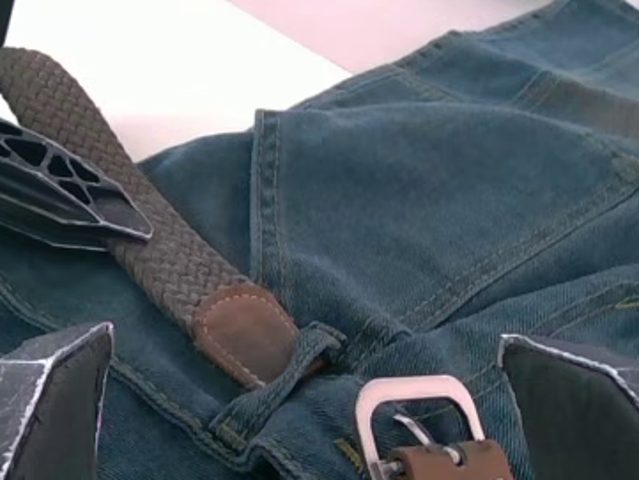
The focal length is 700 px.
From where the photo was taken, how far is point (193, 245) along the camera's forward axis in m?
0.22

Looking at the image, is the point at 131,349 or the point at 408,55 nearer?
the point at 131,349

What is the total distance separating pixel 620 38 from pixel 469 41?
117mm

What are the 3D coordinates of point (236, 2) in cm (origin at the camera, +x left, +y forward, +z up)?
(5.3, 44.7, 15.1)

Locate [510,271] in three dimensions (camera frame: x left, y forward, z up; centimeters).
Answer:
(-6.7, 25.2, -1.2)

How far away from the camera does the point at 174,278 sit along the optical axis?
20.7cm

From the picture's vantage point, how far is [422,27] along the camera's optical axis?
459 mm

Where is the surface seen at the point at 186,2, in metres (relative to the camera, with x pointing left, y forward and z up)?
(0.084, 0.439, 0.149)

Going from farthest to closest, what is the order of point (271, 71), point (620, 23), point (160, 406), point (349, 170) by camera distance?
point (620, 23) > point (271, 71) > point (349, 170) > point (160, 406)

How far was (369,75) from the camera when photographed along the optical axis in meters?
0.38

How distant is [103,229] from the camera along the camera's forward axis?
8.20 inches

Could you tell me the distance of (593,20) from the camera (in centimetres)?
48.7

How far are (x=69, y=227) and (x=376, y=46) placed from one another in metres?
0.27

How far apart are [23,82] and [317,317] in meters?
0.12

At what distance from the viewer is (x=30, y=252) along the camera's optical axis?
0.22 metres

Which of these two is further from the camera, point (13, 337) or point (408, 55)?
point (408, 55)

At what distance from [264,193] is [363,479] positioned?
4.93 inches

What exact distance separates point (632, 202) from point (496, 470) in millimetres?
174

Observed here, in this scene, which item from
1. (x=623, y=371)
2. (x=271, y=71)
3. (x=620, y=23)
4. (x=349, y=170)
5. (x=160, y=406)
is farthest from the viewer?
(x=620, y=23)

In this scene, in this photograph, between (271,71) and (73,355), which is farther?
(271,71)

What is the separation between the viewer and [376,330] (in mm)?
212

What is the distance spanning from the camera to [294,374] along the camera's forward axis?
0.18 metres

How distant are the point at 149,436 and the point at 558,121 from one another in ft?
0.86
